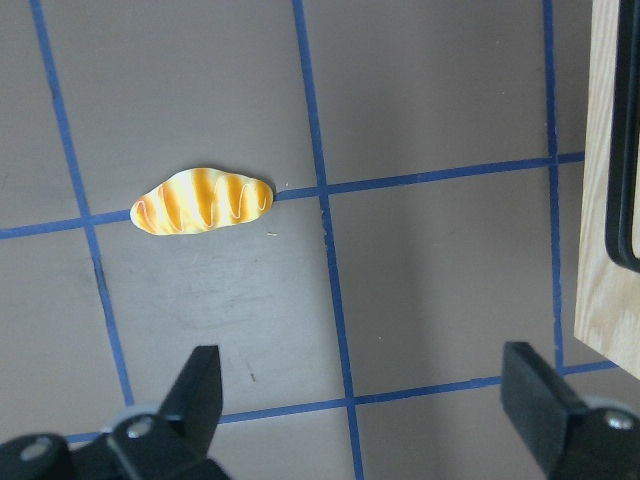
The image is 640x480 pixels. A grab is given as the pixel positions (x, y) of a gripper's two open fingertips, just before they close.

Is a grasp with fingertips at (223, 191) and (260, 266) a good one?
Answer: No

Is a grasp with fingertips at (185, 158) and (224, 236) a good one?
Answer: Yes

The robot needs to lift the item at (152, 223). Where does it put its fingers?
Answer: [[192, 157], [214, 238]]

